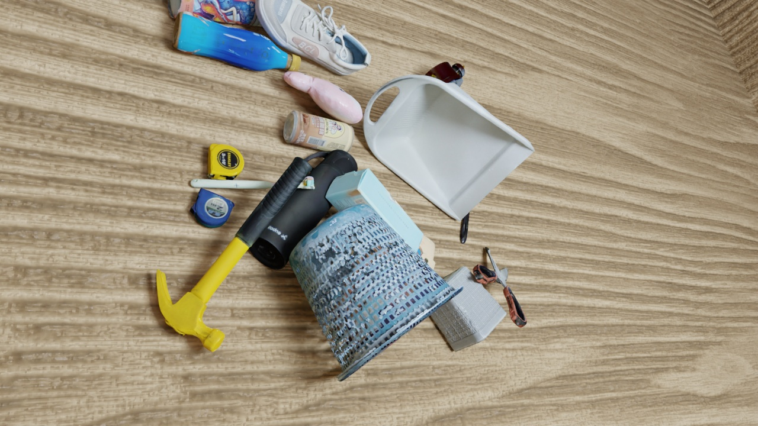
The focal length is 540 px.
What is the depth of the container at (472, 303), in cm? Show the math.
Edge pixels: (444, 277), (491, 332)
Actual span across the line of sight ~ 12.9 cm
Apparent span = sqrt((491 - 444)**2 + (332 - 277)**2) = 72 px
Depth = focal length * actual span / apparent span = 540 * 12.9 / 72 = 96.8 cm
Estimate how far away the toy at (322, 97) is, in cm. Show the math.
Edge pixels: (287, 71), (358, 122)
Actual span across the line of sight ~ 16.0 cm
Apparent span = sqrt((358 - 287)**2 + (122 - 71)**2) = 87 px
Depth = focal length * actual span / apparent span = 540 * 16.0 / 87 = 99.3 cm
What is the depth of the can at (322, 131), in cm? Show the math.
Edge pixels: (283, 124), (353, 141)
Actual span across the line of sight ~ 12.7 cm
Apparent span = sqrt((353 - 283)**2 + (141 - 124)**2) = 72 px
Depth = focal length * actual span / apparent span = 540 * 12.7 / 72 = 95.2 cm
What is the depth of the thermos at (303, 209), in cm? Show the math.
Edge pixels: (349, 153), (262, 263)
Actual span across the line of sight ~ 23.3 cm
Apparent span = sqrt((349 - 262)**2 + (263 - 153)**2) = 140 px
Depth = focal length * actual span / apparent span = 540 * 23.3 / 140 = 89.9 cm
